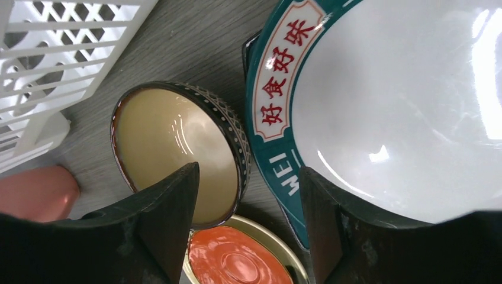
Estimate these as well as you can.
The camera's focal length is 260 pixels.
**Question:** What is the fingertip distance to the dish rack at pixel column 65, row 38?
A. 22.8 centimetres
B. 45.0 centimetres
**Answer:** A

